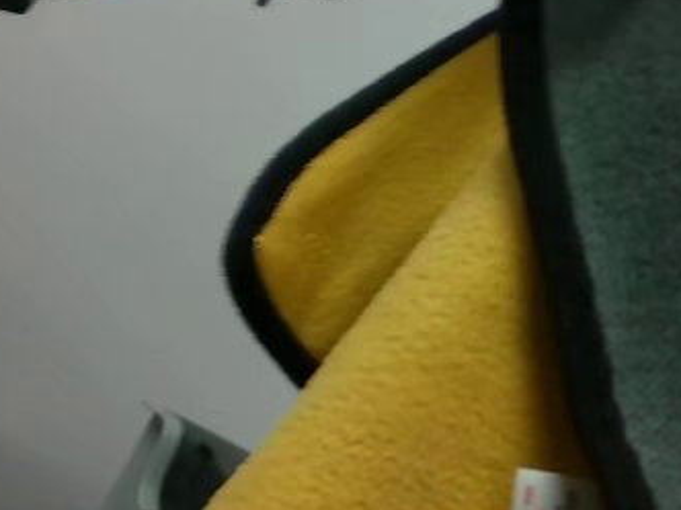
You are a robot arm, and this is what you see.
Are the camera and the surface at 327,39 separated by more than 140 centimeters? nope
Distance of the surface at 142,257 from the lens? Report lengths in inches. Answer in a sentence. Looking through the camera, the surface at 142,257 is about 29.1 inches away.
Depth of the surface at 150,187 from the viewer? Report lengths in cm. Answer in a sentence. The surface at 150,187 is at a depth of 73.6 centimeters.
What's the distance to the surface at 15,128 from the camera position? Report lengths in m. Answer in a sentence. The range from the camera to the surface at 15,128 is 0.691 meters.
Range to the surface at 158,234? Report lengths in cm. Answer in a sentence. From the lens, the surface at 158,234 is about 74.3 centimeters away.
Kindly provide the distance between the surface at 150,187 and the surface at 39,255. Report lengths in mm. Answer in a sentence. In the real scene, the surface at 150,187 and the surface at 39,255 are separated by 74 millimeters, point to point.
